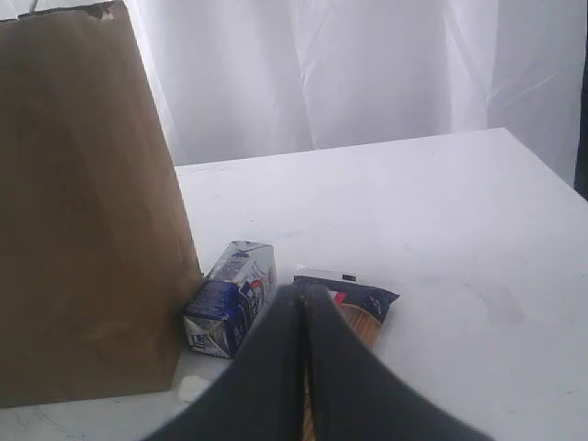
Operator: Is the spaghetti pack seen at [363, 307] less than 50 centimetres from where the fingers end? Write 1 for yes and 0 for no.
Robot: 1
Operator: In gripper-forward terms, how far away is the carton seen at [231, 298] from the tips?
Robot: Roughly 20.7 centimetres.
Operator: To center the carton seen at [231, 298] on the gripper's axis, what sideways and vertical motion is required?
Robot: Left: 4.8 centimetres / down: 12.2 centimetres.
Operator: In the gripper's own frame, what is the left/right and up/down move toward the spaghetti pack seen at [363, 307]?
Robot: Right: 5.7 centimetres / down: 13.1 centimetres.
